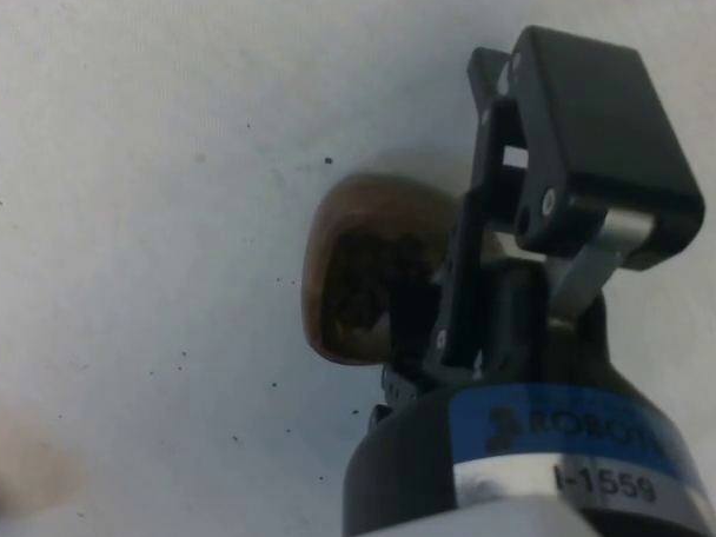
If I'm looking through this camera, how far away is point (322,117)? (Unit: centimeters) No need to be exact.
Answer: Around 25 cm.
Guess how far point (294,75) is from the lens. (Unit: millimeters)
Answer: Close to 240 mm.
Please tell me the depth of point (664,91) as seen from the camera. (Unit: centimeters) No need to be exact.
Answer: Roughly 24 cm from the viewpoint.
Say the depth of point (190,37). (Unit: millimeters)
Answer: About 232 mm.
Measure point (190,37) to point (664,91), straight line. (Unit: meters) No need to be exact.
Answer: Close to 0.16 m.
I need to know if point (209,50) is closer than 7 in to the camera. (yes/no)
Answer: no
